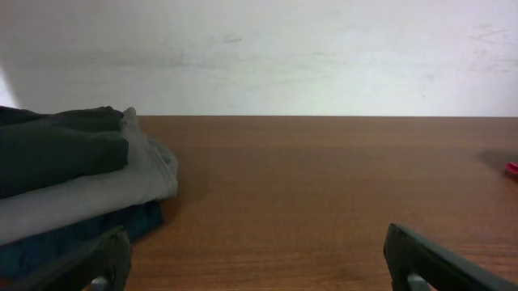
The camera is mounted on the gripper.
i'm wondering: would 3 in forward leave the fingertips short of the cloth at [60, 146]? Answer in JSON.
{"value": true}
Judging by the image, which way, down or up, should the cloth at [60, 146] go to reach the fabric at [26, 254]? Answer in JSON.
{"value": "down"}
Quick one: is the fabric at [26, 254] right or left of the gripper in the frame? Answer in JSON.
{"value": "left"}
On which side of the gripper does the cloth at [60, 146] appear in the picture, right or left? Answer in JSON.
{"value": "left"}
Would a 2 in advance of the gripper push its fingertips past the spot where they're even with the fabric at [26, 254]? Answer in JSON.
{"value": false}
